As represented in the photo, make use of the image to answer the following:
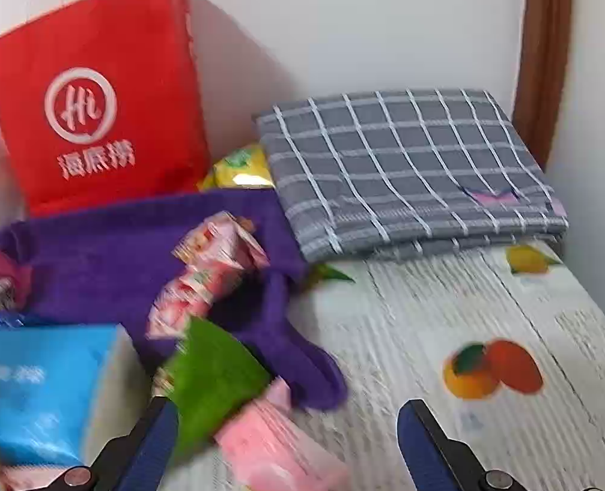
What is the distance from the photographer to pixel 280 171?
36.6 cm

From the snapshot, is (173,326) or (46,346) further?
(173,326)

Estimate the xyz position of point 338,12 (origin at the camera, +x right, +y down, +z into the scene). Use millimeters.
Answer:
(47, -299, 400)

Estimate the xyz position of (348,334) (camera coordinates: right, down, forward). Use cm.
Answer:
(3.3, 6.2, 25.7)

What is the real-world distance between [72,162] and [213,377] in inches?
12.56

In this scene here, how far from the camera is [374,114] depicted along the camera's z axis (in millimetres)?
428

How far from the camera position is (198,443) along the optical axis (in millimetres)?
186

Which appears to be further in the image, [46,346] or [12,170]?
[12,170]

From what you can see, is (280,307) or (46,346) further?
(280,307)

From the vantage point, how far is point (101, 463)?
6.5 centimetres

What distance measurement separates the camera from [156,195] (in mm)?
389

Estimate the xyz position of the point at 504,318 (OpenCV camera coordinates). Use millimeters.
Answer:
(166, 53, 266)

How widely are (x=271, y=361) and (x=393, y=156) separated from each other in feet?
0.94

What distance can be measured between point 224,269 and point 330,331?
3.44 inches

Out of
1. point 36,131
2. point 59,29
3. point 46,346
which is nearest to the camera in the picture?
point 46,346

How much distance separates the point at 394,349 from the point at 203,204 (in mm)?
242

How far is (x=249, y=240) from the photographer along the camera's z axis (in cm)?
27.5

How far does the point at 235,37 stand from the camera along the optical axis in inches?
15.93

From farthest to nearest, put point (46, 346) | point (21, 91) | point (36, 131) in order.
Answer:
point (36, 131) > point (21, 91) > point (46, 346)

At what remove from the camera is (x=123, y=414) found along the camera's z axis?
174 millimetres

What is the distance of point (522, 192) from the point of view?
1.261 feet

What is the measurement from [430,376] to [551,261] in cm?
22.6

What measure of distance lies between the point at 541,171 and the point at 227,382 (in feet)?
1.51
